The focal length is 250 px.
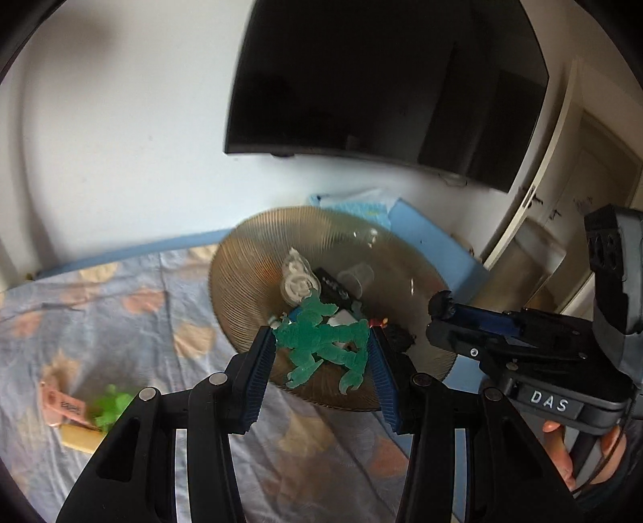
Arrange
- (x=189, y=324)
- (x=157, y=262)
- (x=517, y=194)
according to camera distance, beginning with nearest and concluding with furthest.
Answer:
(x=189, y=324)
(x=157, y=262)
(x=517, y=194)

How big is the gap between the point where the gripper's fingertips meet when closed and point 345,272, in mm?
190

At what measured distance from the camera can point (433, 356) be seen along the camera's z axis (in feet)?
0.693

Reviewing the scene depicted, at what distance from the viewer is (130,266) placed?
247 mm

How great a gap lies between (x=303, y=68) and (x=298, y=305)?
249 millimetres

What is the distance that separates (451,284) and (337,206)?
23.3 centimetres

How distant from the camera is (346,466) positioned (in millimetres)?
164

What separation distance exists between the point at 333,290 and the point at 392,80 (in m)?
0.269

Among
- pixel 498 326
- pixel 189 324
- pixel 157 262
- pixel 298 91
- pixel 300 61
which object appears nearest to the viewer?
pixel 498 326

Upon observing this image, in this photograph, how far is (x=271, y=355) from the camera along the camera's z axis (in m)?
0.107

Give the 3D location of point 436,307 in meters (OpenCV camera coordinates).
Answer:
(0.078, 0.026, 0.149)

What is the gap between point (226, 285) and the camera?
0.729ft

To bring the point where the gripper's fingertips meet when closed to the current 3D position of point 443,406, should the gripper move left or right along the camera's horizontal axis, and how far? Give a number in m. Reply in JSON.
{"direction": "right", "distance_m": 0.039}

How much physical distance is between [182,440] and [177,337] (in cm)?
10.8

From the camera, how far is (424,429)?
0.053 meters

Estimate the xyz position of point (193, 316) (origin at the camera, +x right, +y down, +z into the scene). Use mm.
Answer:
(-137, 52, 243)

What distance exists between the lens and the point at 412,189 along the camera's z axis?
1.802ft

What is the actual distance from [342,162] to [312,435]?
39.4 cm

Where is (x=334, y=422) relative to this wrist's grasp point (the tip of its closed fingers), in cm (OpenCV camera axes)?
(1.5, 10.6, 6.6)

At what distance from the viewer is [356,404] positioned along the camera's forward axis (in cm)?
15.0

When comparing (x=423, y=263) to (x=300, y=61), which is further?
(x=423, y=263)

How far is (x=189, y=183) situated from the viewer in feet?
0.940

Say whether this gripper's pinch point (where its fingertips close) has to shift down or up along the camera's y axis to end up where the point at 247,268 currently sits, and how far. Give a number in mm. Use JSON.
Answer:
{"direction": "up", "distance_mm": 36}

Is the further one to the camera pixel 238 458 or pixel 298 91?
pixel 298 91

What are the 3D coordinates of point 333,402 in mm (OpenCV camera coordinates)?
(10, 89, 148)

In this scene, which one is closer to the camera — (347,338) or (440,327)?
(347,338)

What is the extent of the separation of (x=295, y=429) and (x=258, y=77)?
306 mm
